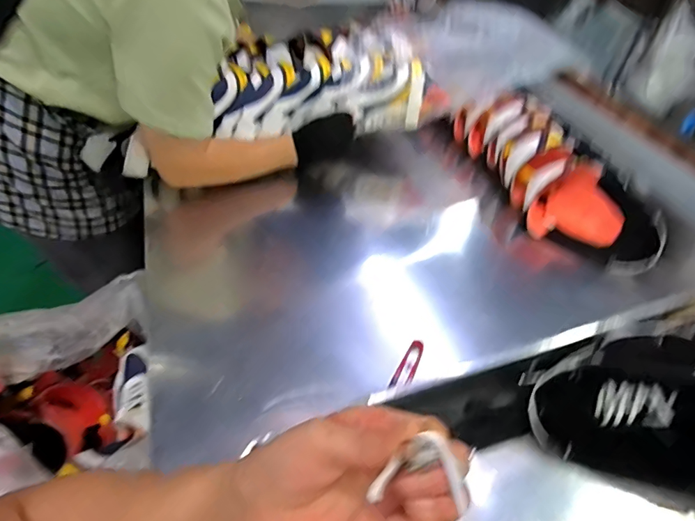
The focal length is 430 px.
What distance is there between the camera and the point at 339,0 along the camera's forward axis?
1.341m

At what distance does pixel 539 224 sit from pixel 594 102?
371 millimetres

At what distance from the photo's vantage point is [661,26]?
1979 millimetres

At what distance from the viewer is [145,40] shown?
1.809ft

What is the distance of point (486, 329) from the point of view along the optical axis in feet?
3.006

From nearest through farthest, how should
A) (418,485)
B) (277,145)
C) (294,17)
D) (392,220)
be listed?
(418,485)
(277,145)
(392,220)
(294,17)

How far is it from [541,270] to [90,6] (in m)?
0.840

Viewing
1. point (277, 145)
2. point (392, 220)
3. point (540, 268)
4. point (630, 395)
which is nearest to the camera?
point (630, 395)

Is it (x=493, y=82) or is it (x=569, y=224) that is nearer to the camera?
(x=569, y=224)

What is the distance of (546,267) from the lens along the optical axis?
843 millimetres

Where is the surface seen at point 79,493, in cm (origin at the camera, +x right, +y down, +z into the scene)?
(-17.9, 15.6, 30.0)

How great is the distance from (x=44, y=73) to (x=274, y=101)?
13.18 inches

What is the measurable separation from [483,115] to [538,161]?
0.623ft

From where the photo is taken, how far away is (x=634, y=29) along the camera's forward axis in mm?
2255

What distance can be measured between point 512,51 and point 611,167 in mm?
316

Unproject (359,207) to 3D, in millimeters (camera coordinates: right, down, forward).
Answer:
(28, -119, 961)

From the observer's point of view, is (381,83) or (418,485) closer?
(418,485)

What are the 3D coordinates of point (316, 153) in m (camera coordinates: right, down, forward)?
(-0.055, -0.197, 0.794)

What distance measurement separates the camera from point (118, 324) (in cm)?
88.1

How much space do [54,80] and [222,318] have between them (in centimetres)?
53.5

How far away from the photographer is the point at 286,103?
2.550 feet

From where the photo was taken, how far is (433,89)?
789mm

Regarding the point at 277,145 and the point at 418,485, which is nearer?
the point at 418,485
